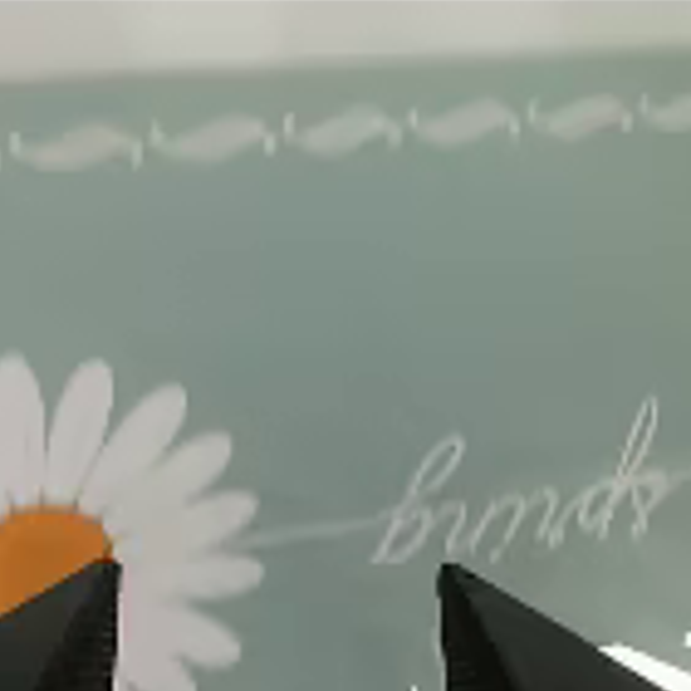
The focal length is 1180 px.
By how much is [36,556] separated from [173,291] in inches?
3.11

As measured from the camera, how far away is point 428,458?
0.339 metres

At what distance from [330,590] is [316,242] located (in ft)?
0.328

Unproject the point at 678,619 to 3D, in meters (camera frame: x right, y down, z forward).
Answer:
(0.108, 0.089, 0.380)

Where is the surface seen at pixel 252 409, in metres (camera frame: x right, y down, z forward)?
(-0.025, 0.017, 0.319)

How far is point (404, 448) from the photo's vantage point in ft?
1.102

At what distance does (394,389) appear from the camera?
1.089ft

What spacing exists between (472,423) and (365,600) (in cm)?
6.0

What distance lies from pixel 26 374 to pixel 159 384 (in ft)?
0.112

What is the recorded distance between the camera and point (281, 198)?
31.2cm

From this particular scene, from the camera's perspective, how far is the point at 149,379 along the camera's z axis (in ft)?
1.011

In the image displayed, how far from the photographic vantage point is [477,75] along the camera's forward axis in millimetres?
325

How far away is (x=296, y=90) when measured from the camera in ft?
1.017

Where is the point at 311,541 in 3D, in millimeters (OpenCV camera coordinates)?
(-10, 56, 331)

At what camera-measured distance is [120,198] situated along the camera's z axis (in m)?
0.299

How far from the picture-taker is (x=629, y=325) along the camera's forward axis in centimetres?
35.3

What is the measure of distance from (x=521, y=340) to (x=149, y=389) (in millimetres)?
108

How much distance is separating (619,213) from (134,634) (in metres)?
0.183
